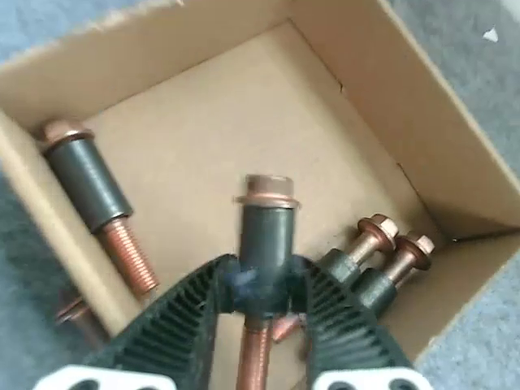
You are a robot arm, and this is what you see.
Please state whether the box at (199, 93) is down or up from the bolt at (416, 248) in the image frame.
up
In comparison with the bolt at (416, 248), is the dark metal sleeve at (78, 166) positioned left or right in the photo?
left
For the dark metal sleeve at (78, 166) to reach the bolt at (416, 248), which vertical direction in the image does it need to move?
down
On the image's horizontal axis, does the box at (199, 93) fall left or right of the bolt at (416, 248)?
left
